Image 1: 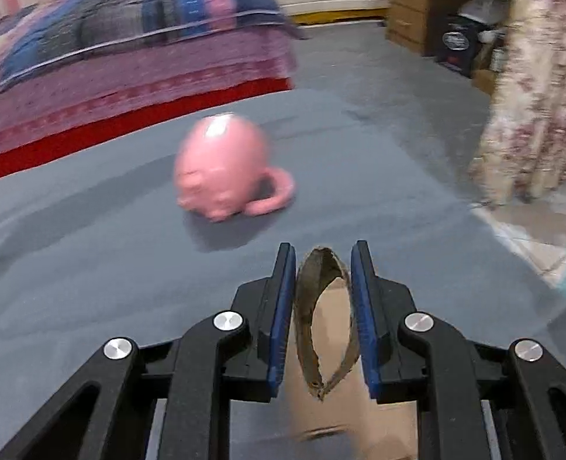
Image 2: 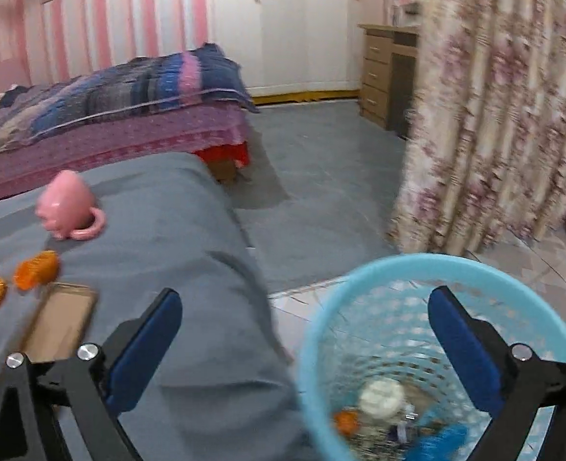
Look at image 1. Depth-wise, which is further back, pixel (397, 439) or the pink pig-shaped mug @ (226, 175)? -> The pink pig-shaped mug @ (226, 175), I'd say.
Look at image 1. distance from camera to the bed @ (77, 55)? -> The bed @ (77, 55) sits about 90.1 cm away.
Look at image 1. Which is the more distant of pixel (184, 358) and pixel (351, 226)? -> Pixel (351, 226), it's more distant.
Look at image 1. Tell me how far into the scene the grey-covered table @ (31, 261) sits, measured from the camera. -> 29.5 cm or so.
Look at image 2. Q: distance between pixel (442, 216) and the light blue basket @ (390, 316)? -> They're about 62.2 cm apart.
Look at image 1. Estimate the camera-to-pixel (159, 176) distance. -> Maybe 36.5 cm.
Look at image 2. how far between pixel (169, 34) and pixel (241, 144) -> Somewhere around 216.4 cm.
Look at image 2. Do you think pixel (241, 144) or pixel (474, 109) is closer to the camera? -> The nearer one is pixel (474, 109).
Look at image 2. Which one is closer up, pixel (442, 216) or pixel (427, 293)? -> Pixel (427, 293) is nearer.
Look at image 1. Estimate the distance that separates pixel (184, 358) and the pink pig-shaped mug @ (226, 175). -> Around 23.8 cm.
